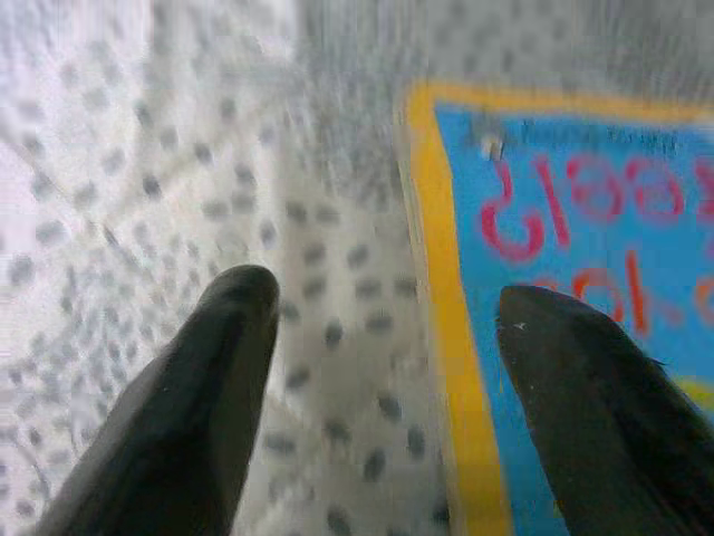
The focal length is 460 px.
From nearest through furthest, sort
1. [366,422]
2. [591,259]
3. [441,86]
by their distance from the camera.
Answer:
[366,422]
[591,259]
[441,86]

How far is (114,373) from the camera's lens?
0.127 metres

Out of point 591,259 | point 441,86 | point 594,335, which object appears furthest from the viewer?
point 441,86

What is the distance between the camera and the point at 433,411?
0.126 metres

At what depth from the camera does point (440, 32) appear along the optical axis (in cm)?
19.9

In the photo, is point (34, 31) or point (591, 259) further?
point (34, 31)

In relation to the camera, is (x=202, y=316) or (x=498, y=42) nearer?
(x=202, y=316)

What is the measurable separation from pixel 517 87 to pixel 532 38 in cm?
3.5

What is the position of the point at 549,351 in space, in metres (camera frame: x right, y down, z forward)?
(0.033, 0.015, 0.078)

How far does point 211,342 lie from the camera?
0.068 meters

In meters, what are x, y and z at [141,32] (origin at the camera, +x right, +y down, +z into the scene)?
(-0.088, -0.095, 0.186)

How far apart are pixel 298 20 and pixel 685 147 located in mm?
164

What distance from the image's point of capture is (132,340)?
5.15 inches

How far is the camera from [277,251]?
0.146m

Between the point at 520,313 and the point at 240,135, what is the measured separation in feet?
0.395

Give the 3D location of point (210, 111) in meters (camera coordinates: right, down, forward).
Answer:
(-0.055, -0.058, 0.170)

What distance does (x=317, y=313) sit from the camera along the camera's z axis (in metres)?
0.137

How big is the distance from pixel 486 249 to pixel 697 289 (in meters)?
0.067

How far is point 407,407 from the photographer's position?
0.414 ft

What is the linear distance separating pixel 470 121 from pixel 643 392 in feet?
0.440

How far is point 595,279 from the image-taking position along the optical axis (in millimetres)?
142
